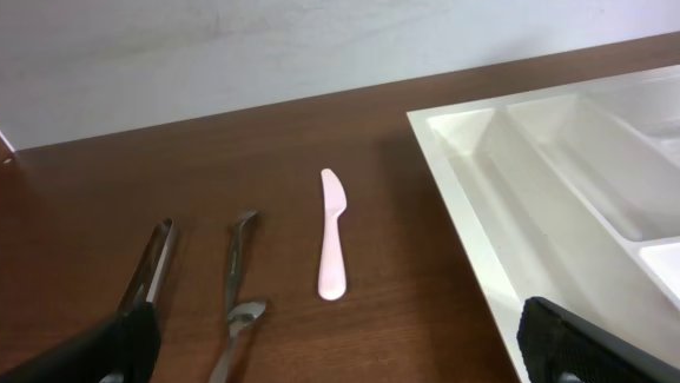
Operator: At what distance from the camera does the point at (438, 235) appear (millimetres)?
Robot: Around 328 millimetres
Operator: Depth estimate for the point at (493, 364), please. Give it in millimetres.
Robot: Around 235 millimetres
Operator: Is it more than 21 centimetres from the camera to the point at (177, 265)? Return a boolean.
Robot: True
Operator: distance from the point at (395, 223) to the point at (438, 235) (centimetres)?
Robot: Around 4.1 centimetres
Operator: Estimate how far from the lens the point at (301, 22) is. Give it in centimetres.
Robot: Around 54.2 centimetres
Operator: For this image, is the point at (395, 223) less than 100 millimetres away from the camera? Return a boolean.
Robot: False
